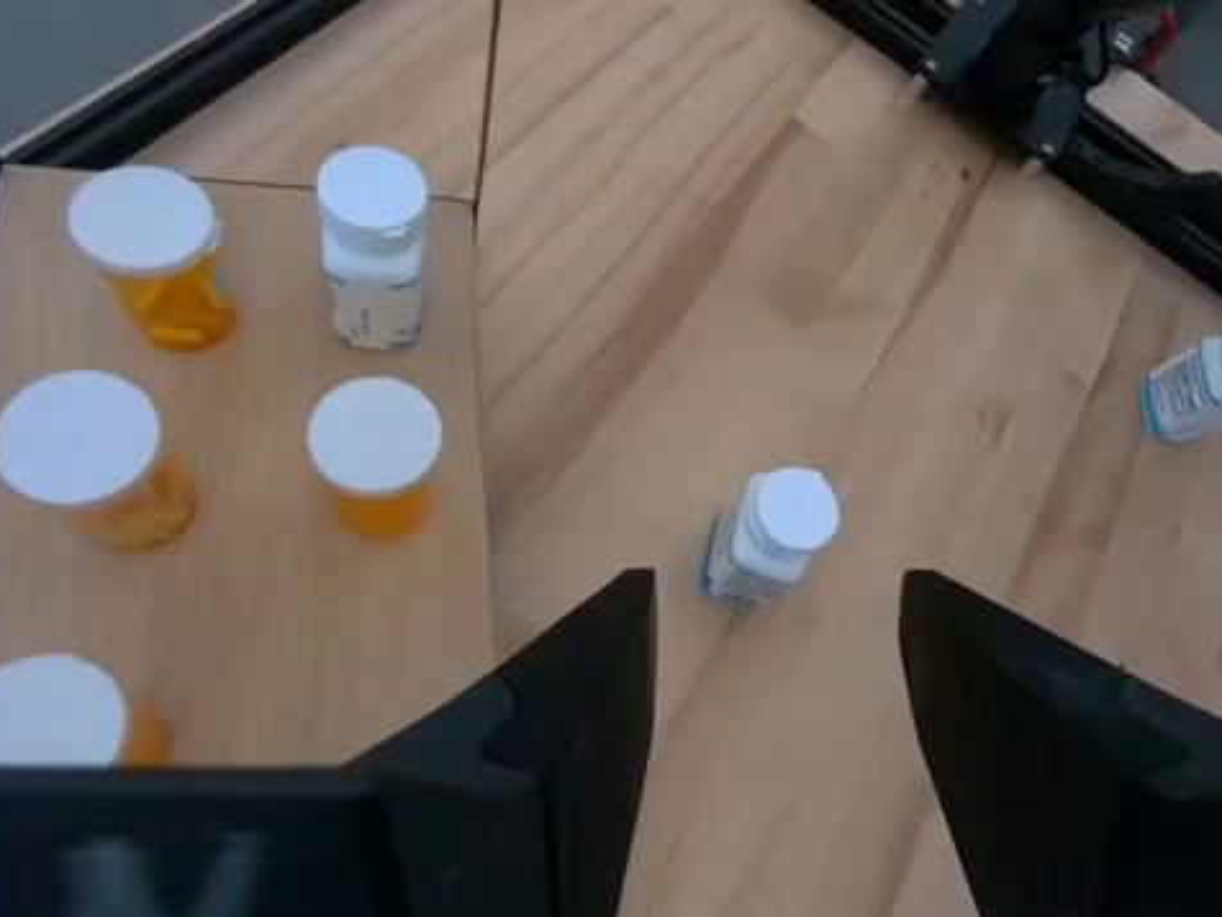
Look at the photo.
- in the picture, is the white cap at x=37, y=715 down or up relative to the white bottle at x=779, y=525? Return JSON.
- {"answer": "down"}
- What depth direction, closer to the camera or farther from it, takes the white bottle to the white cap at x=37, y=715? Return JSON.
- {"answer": "closer"}
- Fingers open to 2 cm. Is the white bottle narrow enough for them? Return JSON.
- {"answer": false}
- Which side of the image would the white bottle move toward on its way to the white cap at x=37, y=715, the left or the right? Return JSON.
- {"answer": "left"}
